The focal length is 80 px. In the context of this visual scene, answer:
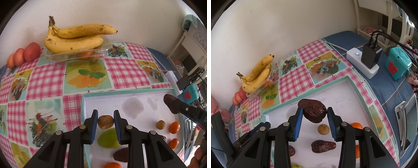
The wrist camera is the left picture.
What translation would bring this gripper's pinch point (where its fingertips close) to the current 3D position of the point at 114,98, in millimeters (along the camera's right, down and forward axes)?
(21, -18, 44)

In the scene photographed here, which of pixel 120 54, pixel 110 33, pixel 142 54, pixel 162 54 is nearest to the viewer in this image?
pixel 110 33

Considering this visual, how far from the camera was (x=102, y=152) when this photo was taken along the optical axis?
0.12 metres

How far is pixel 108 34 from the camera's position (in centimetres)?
19.1

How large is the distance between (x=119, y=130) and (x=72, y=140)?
4.7 centimetres

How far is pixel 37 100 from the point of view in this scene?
142 mm

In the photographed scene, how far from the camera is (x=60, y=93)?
16.1 cm

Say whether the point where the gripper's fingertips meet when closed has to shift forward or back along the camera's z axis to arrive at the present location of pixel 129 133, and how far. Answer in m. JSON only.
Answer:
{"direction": "back", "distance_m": 0.063}

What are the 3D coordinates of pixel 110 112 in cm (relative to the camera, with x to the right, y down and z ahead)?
(1.2, 4.5, 16.1)

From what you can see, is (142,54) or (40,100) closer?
(40,100)

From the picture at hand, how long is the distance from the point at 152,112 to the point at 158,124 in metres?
0.04

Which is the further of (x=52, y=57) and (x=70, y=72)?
(x=70, y=72)

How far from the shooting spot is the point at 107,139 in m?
0.11

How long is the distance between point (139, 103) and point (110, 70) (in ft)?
0.39

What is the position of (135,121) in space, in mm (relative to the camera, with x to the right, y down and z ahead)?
(68, 68, 161)

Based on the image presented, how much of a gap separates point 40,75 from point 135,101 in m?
0.27

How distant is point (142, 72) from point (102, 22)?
9.70 inches

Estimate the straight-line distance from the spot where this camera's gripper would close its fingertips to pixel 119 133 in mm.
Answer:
62

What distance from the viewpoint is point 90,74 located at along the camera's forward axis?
197 mm

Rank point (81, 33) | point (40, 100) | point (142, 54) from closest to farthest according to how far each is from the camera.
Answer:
point (40, 100) → point (81, 33) → point (142, 54)

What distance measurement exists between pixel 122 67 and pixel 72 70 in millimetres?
143

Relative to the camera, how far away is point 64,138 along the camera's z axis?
2.37 inches

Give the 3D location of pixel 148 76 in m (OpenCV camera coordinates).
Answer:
(0.145, -0.048, 0.230)

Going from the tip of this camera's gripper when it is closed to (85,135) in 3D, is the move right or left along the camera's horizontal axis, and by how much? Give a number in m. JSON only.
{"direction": "left", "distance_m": 0.018}

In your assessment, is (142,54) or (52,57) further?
(142,54)

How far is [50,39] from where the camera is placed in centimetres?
13.3

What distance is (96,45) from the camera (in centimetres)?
18.8
